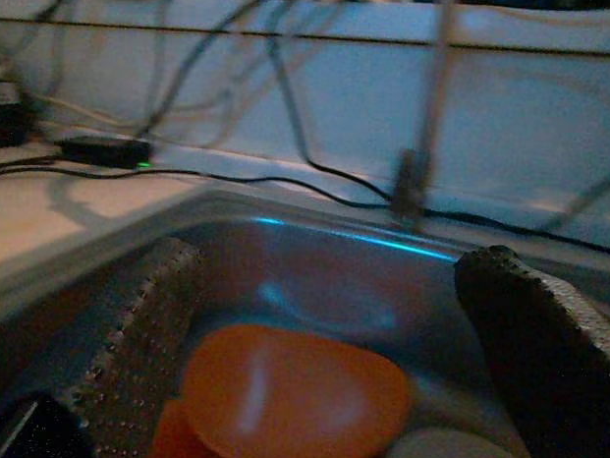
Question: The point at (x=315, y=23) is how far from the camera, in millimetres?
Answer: About 444 mm from the camera.

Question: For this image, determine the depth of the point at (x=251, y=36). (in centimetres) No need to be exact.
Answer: It's about 48 cm away.

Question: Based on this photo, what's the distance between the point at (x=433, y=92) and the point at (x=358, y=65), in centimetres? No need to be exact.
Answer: Looks like 10 cm.

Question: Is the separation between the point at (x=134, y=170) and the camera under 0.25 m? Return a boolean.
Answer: false

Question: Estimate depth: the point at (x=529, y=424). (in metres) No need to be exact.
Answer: Somewhere near 0.08 m.

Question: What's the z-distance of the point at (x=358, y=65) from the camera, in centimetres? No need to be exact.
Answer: 45 cm from the camera.

